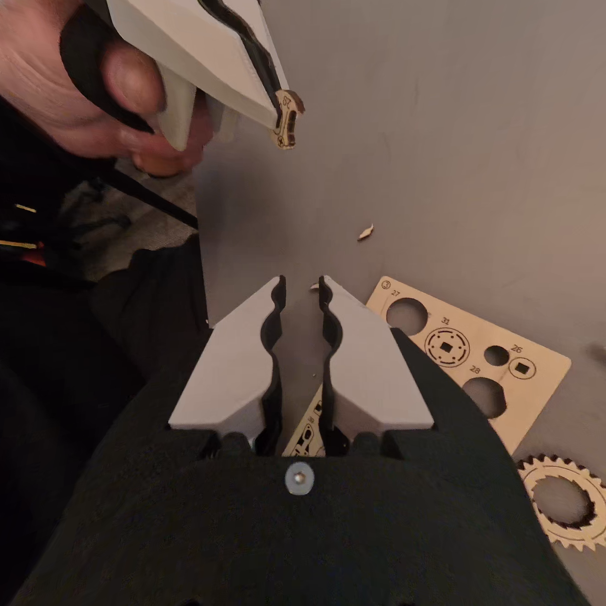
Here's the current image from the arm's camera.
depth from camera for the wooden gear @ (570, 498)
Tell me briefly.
Close to 110 mm.
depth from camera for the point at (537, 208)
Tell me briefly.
Close to 131 mm.
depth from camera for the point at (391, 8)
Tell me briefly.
Close to 184 mm.
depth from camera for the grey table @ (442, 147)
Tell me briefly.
Close to 154 mm.
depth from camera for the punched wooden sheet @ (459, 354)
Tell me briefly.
Close to 128 mm.
